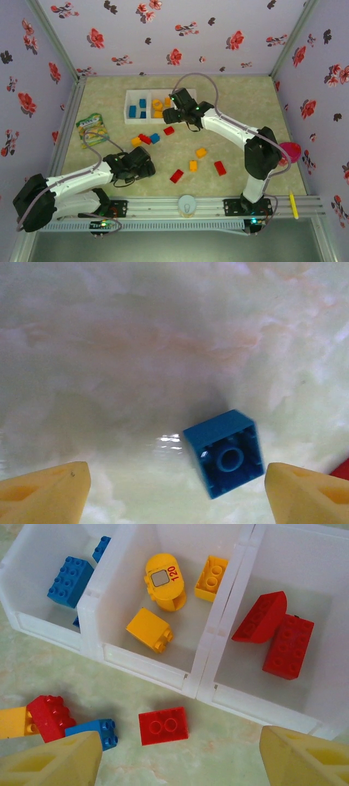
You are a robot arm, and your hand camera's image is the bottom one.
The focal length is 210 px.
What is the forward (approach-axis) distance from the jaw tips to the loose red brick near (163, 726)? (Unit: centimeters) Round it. ~10 centimeters.
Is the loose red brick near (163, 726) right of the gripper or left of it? Left.
